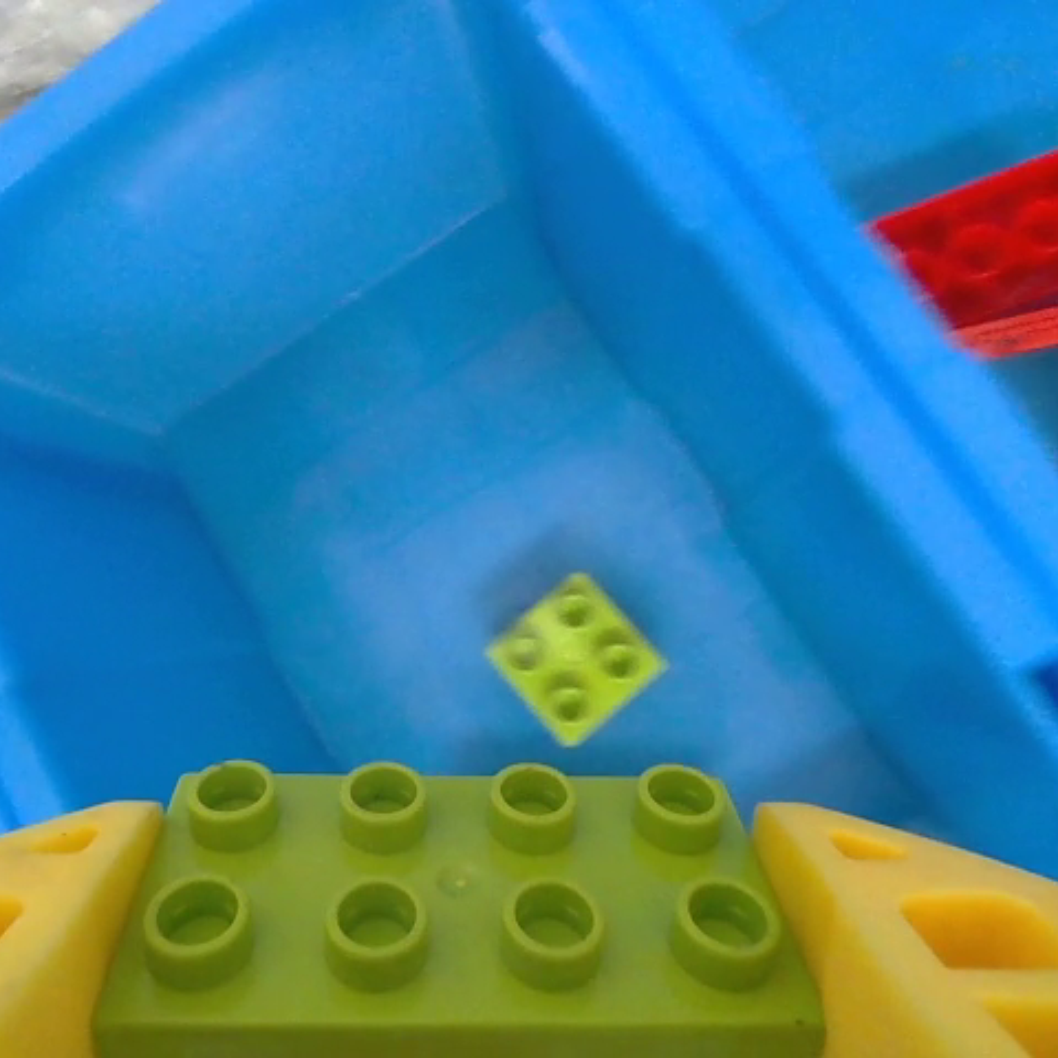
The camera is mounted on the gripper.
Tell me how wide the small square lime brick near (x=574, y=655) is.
Around 0.033 metres across.

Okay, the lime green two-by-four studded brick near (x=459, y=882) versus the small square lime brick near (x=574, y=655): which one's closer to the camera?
Should be the lime green two-by-four studded brick.

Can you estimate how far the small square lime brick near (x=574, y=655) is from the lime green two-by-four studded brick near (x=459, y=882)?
About 0.139 metres.

